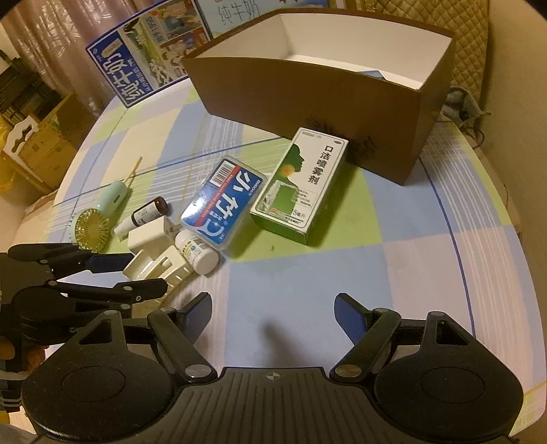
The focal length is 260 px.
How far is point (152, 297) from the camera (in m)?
0.200
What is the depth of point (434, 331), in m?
0.068
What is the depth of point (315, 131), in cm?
25.4
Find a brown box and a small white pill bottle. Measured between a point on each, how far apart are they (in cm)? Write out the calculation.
Brown box: at (287, 70), depth ≈ 21.2 cm
Small white pill bottle: at (202, 258), depth ≈ 23.2 cm
Gap in the image plane ≈ 20.0 cm
Depth gap = 23.2 - 21.2 = 2.0 cm
Total distance = sqrt(gap in the image plane^2 + depth gap^2) = sqrt(20.0^2 + 2.0^2) = 20.1 cm
